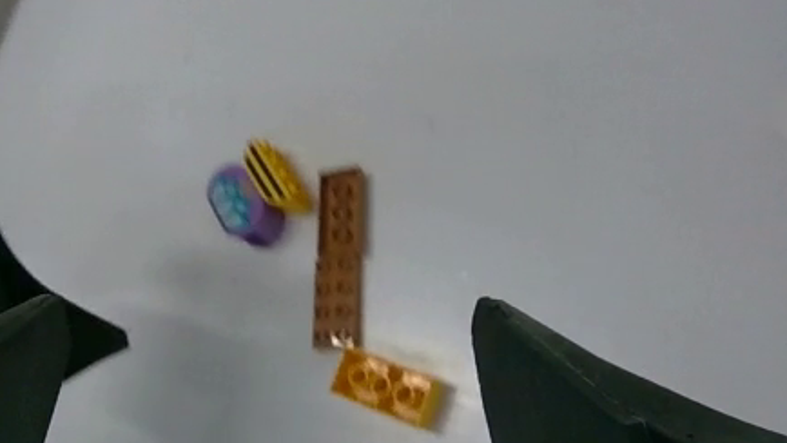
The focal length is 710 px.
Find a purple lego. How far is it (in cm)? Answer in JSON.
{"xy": [245, 216], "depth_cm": 51.4}
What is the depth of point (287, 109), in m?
0.564
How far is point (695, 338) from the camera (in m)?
0.374
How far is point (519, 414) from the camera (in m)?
0.119
